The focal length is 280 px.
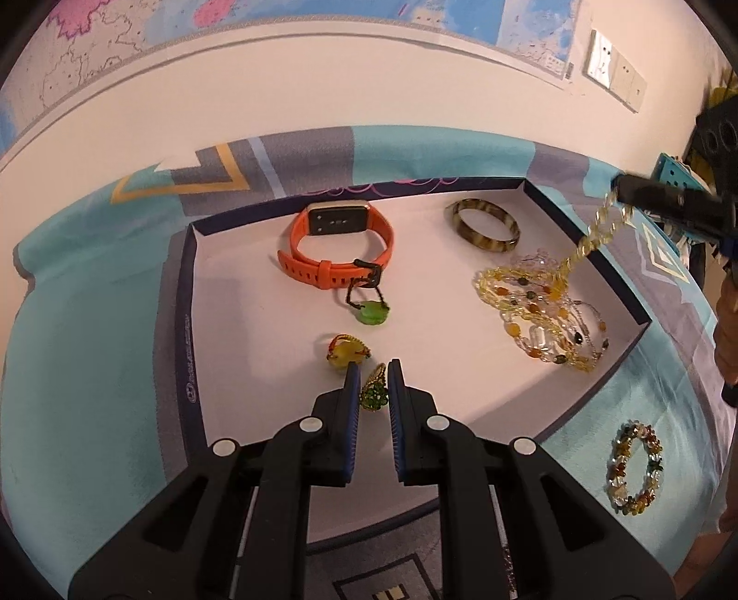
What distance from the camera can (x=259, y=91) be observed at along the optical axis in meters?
0.180

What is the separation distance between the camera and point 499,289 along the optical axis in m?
0.174

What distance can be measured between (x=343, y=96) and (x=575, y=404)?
11.23 inches

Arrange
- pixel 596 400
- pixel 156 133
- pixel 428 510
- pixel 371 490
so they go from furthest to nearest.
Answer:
pixel 156 133 → pixel 596 400 → pixel 371 490 → pixel 428 510

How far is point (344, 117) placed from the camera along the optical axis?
227 mm

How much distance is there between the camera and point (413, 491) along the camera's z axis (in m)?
0.102

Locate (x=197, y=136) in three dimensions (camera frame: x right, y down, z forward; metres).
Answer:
(-0.154, -0.142, 0.187)

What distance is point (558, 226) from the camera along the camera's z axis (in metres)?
0.215

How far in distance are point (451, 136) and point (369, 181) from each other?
0.342 feet

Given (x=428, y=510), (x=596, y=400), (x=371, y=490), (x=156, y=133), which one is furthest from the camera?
(x=156, y=133)

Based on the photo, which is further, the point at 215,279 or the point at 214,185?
the point at 214,185

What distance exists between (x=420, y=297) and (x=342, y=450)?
112mm

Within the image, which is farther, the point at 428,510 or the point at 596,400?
the point at 596,400

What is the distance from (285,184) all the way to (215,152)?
0.073 m

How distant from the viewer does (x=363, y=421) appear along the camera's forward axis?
0.121 metres

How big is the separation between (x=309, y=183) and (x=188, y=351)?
0.190m

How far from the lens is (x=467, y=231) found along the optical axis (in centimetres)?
20.2

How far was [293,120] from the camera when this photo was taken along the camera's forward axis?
21.3 centimetres

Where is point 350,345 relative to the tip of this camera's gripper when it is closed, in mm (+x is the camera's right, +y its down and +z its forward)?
(-10, -12, 2)

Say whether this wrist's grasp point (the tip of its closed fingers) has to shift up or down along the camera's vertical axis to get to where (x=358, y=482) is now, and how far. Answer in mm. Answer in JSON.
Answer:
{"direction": "down", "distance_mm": 45}

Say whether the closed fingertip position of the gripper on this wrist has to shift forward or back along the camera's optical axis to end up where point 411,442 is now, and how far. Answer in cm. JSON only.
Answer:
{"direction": "back", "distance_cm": 5.8}

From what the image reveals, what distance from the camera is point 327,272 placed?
0.498ft

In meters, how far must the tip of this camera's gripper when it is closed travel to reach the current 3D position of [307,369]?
0.031

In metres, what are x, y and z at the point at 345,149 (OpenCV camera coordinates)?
(-0.023, -0.133, 0.231)

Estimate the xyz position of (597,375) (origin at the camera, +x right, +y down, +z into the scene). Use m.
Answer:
(0.152, 0.052, 0.141)

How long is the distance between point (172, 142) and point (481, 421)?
1.023 ft

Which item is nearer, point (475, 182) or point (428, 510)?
point (428, 510)
